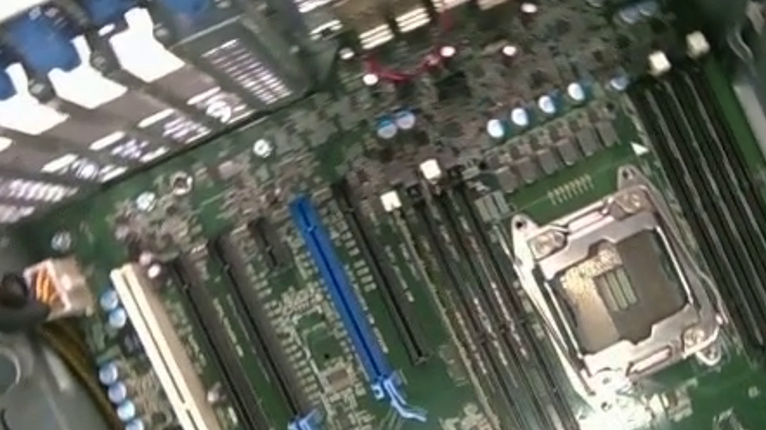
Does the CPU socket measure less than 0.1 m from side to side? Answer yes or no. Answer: Yes.
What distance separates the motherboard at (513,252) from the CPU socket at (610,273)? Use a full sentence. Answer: The estimated distance from the CPU socket at (610,273) to the motherboard at (513,252) is 0.047 m.
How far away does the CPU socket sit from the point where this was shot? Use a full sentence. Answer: From the lens, the CPU socket is about 0.322 m away.
